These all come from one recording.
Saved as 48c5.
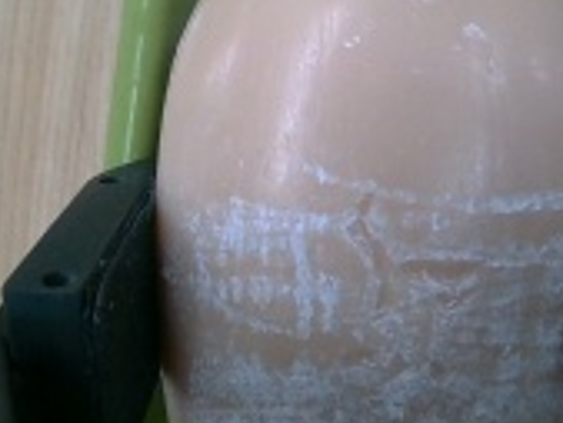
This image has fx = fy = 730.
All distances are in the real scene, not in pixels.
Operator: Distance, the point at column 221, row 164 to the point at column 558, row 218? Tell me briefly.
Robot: Looks like 1.3 inches.
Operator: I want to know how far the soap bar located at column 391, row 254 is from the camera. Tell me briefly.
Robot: Estimated at 2.5 inches.
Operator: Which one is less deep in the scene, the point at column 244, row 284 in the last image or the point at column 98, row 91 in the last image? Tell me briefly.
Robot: the point at column 244, row 284 in the last image
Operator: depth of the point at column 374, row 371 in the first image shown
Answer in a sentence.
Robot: The camera is 2.6 inches from the point at column 374, row 371 in the first image shown.
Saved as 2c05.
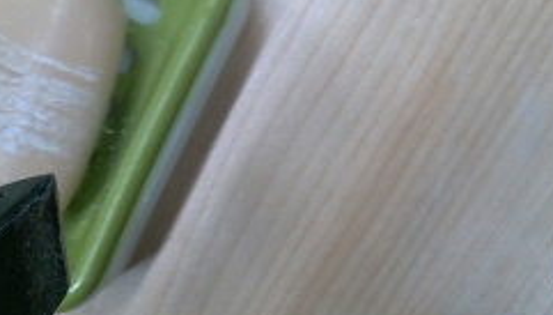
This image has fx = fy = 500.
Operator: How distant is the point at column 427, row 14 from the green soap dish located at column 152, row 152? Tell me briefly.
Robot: About 3.8 inches, straight-line.
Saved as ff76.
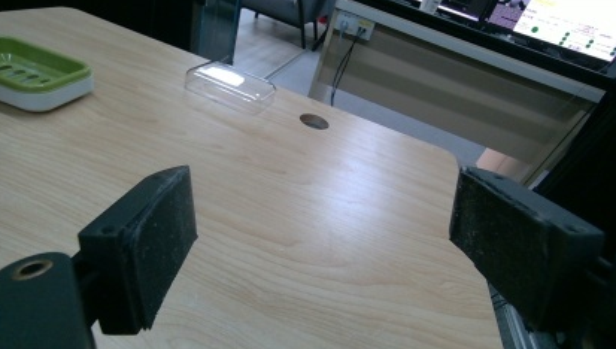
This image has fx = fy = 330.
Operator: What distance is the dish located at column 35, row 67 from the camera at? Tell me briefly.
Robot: Roughly 15.5 inches from the viewpoint.
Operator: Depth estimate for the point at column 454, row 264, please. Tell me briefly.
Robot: Roughly 13.2 inches from the viewpoint.
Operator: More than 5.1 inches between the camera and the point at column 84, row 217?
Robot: Yes.
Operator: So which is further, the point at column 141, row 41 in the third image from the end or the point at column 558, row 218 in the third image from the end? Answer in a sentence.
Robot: It's the point at column 141, row 41 in the third image from the end.
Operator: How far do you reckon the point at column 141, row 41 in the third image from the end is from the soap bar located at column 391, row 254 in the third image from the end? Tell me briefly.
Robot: 1.9 inches or so.
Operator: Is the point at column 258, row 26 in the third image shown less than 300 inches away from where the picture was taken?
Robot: Yes.
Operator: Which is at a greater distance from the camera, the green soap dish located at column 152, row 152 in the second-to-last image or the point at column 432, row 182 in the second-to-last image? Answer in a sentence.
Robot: I think the point at column 432, row 182 in the second-to-last image.
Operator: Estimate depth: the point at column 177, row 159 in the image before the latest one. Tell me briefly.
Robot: About 6.8 inches.
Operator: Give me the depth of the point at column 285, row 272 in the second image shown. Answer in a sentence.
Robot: The camera is 6.8 inches from the point at column 285, row 272 in the second image shown.
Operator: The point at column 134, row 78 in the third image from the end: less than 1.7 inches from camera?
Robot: No.
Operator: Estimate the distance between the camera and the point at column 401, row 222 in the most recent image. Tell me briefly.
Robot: Looks like 14.4 inches.
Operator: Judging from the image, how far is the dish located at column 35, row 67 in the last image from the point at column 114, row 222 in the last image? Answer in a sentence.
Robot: I get 18.4 inches.
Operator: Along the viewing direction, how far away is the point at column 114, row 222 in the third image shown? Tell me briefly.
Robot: 2.6 inches from the camera.
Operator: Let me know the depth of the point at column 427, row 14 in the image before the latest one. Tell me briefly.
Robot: Close to 6.4 inches.
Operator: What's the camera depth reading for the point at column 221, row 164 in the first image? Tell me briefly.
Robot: Roughly 2.7 inches from the viewpoint.
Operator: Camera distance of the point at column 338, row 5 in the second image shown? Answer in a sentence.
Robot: That's 6.5 inches.
